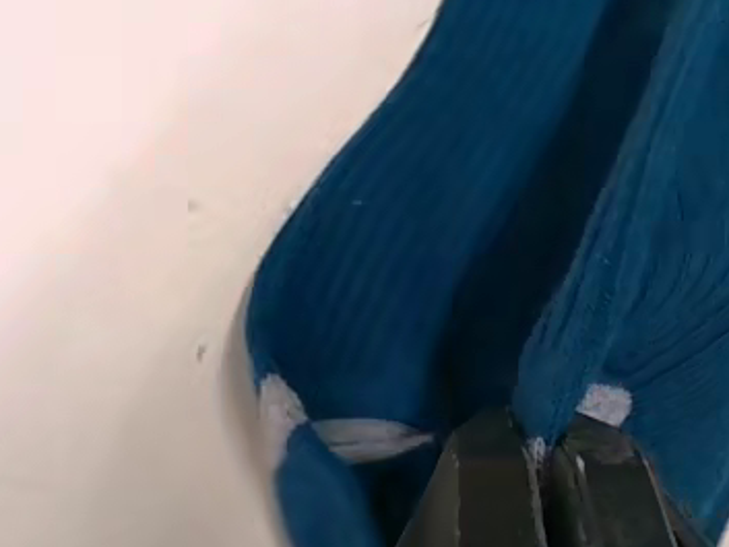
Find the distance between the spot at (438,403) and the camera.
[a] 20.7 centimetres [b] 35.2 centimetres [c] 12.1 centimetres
c
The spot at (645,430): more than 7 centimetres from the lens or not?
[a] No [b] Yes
b
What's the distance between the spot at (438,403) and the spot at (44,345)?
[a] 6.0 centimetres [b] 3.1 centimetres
a
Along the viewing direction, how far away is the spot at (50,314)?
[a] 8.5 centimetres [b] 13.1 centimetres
b
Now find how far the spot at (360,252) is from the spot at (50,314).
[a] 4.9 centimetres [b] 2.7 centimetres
a
